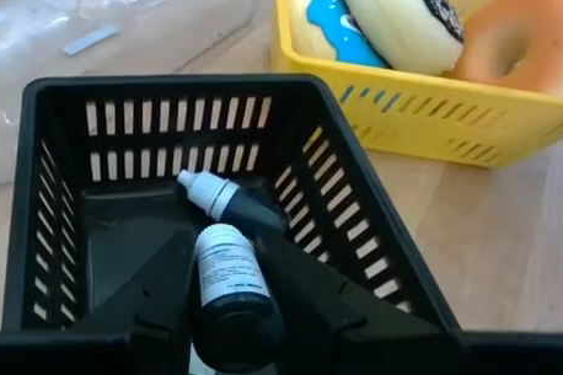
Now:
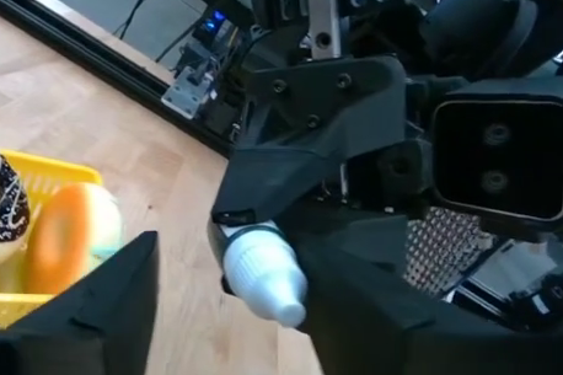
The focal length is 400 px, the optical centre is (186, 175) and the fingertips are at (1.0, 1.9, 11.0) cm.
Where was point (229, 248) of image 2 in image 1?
out of view
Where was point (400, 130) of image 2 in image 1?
out of view
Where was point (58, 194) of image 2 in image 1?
[497, 1]
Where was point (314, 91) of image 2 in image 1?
out of view
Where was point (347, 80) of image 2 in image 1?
out of view
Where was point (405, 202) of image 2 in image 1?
out of view
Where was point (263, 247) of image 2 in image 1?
out of view
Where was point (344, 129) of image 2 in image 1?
out of view
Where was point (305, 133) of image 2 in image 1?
out of view
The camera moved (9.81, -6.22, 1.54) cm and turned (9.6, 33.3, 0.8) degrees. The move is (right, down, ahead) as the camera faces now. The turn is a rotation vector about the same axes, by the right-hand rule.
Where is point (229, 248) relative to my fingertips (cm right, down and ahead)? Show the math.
Same point in image 1: out of view, so can't triangulate
Estimated depth ≈ 10.0 cm
Right of the camera = (x − centre x) × depth / focal length = (229 − 186) × 10.0 / 400 = 1.1 cm
Down from the camera = (y − centre y) × depth / focal length = (248 − 175) × 10.0 / 400 = 1.8 cm
Offset = (right, down, depth) − fingertips = (1.1, 1.8, 10.0) − (1.0, 1.9, 11.0) = (0.1, -0.1, -1.0) cm
Between the fingers? yes
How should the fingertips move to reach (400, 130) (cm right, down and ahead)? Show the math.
Same point in image 1: out of view, so can't triangulate
Estimated depth ≈ 13.4 cm
Right of the camera = (x − centre x) × depth / focal length = (400 − 186) × 13.4 / 400 = 7.2 cm
Down from the camera = (y − centre y) × depth / focal length = (130 − 175) × 13.4 / 400 = -1.5 cm
Offset = (right, down, depth) − fingertips = (7.2, -1.5, 13.4) − (1.0, 1.9, 11.0) = (6.2, -3.4, 2.4) cm
Between the fingers? no
